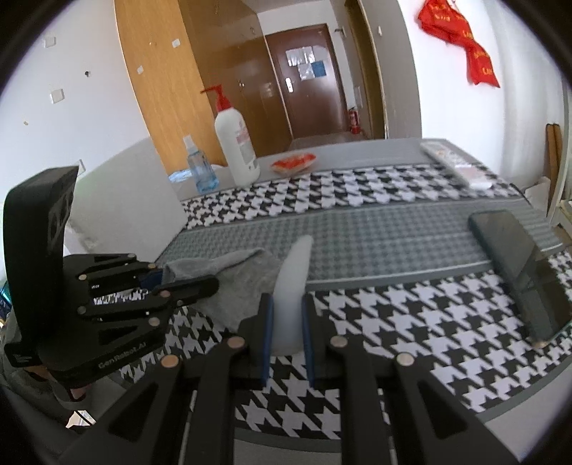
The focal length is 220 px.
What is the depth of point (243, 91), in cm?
165.6
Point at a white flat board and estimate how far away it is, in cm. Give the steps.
Position in the image: (291, 283)
Edge pixels: (272, 294), (303, 296)
Size in pixels = √((303 − 272)² + (296 − 294)²) = 31 px
Actual size ≈ 1.8 cm
Distance = focal length × actual size ÷ size in pixels = 220 × 1.8 ÷ 31 = 12.8 cm
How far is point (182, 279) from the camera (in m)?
0.149
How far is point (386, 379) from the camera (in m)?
0.061
